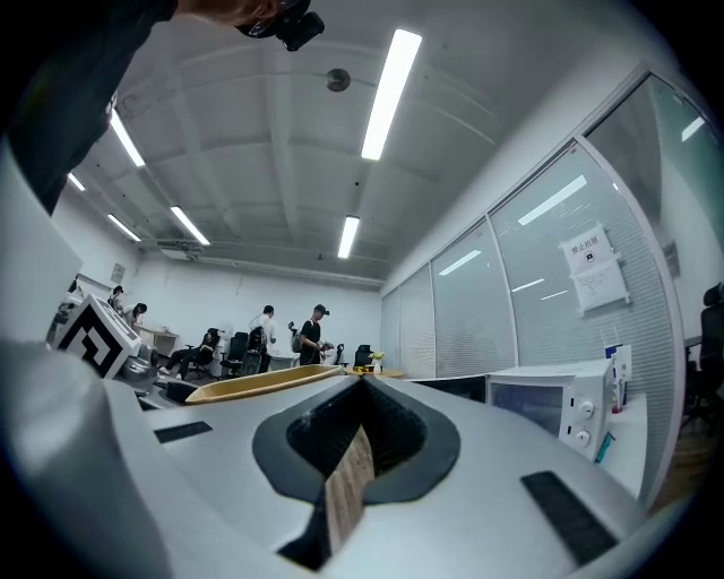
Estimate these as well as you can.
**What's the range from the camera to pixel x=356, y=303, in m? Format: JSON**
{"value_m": 4.03}

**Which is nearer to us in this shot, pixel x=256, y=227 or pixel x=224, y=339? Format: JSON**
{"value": "pixel x=224, y=339"}

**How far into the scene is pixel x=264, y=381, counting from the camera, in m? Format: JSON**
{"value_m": 0.21}

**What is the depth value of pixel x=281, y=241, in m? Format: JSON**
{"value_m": 3.96}

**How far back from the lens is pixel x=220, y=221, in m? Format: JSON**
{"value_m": 3.13}

